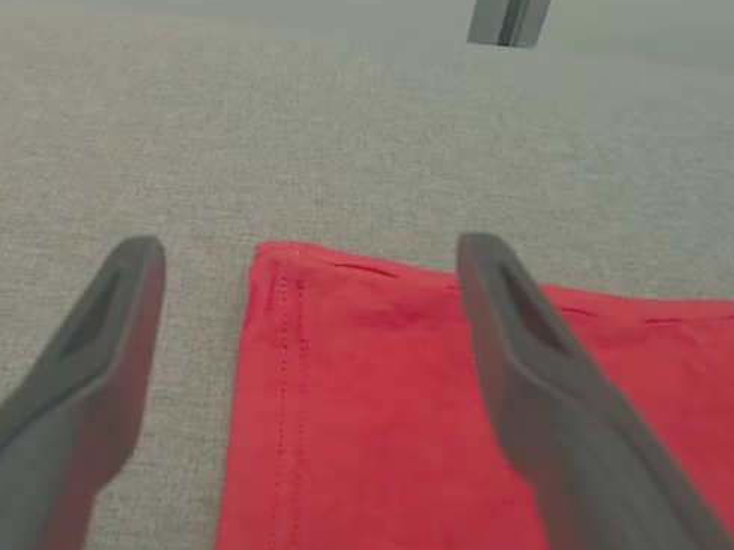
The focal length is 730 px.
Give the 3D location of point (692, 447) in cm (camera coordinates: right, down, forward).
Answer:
(8.1, 4.3, 19.2)

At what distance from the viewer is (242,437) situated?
18.1cm

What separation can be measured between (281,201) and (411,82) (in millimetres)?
125

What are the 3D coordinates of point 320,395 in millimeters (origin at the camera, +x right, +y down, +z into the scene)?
(-12, 31, 192)

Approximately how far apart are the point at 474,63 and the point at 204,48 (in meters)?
0.14

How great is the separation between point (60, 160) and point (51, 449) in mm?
212

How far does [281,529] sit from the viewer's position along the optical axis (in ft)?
0.54

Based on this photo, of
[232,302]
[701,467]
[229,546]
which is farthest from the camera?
[232,302]

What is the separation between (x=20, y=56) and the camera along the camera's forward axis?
1.059 feet

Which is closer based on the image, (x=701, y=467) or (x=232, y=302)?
(x=701, y=467)

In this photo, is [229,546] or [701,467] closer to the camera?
[229,546]

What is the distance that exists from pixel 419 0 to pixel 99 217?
48.5 centimetres

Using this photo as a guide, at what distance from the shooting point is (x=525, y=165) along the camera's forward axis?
0.29m

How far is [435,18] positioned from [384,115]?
38.2 centimetres

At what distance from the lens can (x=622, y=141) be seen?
320 mm

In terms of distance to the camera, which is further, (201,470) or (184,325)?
(184,325)

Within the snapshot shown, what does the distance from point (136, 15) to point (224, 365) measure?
0.27 m

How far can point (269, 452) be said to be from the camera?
0.586ft

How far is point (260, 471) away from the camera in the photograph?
0.17m

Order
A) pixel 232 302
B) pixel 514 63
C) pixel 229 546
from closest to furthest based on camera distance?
pixel 229 546 < pixel 232 302 < pixel 514 63

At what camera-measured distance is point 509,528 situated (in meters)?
0.17

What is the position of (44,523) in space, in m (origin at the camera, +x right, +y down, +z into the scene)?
(-0.029, 0.022, 0.066)

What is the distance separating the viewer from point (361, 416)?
190 millimetres
